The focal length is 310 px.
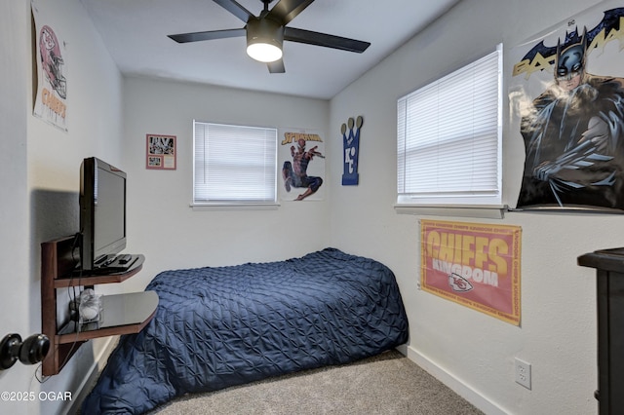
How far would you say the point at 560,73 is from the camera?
1.41m

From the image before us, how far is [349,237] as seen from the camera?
11.0 feet

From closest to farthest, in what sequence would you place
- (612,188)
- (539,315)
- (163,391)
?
(612,188)
(539,315)
(163,391)

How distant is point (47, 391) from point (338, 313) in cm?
165

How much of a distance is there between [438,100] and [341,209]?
1659 millimetres

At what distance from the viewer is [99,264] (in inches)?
60.7

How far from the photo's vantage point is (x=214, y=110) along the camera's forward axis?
3.40 meters

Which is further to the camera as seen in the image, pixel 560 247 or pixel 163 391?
pixel 163 391

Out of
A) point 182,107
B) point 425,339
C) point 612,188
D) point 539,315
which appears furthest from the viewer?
point 182,107

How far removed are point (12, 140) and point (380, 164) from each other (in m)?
2.49

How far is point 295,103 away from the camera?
3725 mm

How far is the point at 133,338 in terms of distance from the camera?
6.06 ft

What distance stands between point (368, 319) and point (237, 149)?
2.26m

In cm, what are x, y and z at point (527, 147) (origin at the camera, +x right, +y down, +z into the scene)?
(107, -30, 155)

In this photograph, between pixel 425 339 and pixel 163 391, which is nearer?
pixel 163 391

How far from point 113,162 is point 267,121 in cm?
161

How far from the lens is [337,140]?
361 cm

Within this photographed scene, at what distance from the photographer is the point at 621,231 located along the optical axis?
1.21 meters

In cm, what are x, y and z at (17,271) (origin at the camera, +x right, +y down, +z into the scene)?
(-63, 14, 67)

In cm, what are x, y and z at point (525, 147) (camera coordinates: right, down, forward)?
(106, -30, 157)

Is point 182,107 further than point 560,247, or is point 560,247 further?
point 182,107

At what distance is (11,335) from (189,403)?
5.09 ft

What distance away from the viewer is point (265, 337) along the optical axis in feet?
6.79
